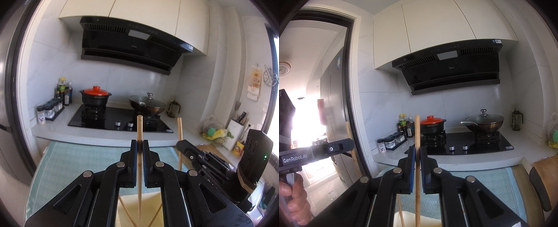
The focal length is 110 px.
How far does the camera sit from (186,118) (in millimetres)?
995

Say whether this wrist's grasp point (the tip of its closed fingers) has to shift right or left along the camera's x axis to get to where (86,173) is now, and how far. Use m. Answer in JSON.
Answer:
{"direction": "left", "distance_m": 0.036}

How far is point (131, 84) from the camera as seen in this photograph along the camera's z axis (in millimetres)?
1047

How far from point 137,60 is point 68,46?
70.2cm

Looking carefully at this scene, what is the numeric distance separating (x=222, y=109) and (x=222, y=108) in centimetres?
1.3

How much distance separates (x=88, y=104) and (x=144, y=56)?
61.0cm

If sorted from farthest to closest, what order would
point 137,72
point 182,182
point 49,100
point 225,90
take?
point 137,72, point 225,90, point 49,100, point 182,182

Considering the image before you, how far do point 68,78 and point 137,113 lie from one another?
751mm

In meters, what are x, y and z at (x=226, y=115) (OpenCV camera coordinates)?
(0.771, 0.004, 0.715)

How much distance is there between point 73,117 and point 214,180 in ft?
2.57

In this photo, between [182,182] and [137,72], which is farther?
[137,72]

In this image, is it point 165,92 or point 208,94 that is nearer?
point 208,94

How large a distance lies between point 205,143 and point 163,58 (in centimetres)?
81.6

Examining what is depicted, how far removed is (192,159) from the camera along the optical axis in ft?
0.41

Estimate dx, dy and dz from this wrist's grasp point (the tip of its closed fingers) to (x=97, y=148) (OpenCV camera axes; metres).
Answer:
(-0.224, 0.141, 0.404)

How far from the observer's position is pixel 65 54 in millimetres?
714

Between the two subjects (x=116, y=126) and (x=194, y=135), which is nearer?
(x=116, y=126)

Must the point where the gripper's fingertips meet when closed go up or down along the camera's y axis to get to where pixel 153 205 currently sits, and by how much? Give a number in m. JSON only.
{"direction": "down", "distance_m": 0.236}

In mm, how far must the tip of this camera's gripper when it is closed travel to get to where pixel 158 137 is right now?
584

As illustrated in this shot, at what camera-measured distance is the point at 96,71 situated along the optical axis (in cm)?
90.5

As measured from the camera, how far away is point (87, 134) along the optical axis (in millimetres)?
544

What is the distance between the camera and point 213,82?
0.72 metres

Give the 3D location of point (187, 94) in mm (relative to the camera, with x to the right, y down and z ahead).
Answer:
(498, -212, 1002)

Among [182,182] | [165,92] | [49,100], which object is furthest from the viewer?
[165,92]

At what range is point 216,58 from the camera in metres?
0.64

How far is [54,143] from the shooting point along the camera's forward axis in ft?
1.47

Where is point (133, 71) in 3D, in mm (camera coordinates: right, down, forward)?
(-46, -432, 1004)
